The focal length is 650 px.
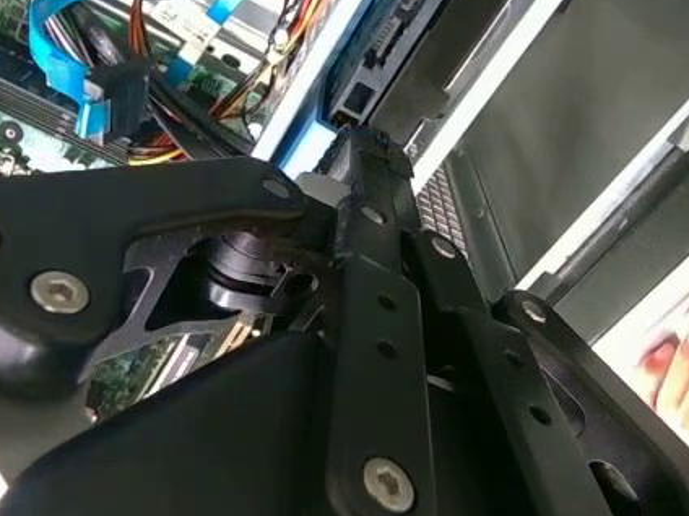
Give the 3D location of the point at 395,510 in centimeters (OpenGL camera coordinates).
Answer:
(0.5, -2.4, -6.3)

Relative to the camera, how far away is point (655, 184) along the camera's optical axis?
155 millimetres

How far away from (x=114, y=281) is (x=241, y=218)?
30 millimetres

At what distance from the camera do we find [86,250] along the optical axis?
7.7 centimetres

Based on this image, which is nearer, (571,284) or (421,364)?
(421,364)

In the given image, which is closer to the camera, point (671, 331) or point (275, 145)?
point (275, 145)

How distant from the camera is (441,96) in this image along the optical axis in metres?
0.161

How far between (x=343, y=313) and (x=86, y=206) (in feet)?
0.120

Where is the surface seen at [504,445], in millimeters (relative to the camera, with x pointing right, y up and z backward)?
(19, -23, -81)

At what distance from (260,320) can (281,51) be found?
14.8 centimetres

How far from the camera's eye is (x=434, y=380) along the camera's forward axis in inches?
3.73

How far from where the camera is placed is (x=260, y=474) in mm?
67

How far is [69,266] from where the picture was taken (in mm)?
73

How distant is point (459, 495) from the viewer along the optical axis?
0.077 metres

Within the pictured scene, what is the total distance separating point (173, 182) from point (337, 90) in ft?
0.252

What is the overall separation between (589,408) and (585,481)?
0.030m

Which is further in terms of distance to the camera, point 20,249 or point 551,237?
point 551,237

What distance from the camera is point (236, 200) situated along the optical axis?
0.103 meters

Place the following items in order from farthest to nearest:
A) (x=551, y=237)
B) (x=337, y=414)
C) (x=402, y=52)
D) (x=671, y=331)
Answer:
(x=671, y=331) → (x=551, y=237) → (x=402, y=52) → (x=337, y=414)

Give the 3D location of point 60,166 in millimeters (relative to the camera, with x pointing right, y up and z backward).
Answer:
(-144, 47, -320)

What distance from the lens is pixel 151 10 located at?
26.1cm

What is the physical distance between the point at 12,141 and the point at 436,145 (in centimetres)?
24.4

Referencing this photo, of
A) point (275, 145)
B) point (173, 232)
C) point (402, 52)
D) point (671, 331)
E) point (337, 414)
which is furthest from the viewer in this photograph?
point (671, 331)
